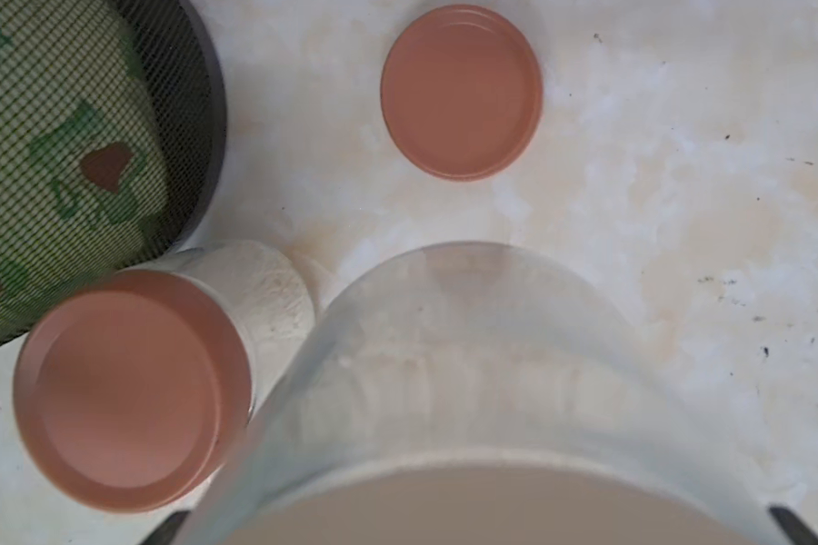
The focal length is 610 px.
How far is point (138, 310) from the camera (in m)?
0.218
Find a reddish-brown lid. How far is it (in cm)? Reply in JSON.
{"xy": [129, 381], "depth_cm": 22.2}
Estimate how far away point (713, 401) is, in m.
0.326
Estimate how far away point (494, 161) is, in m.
0.305
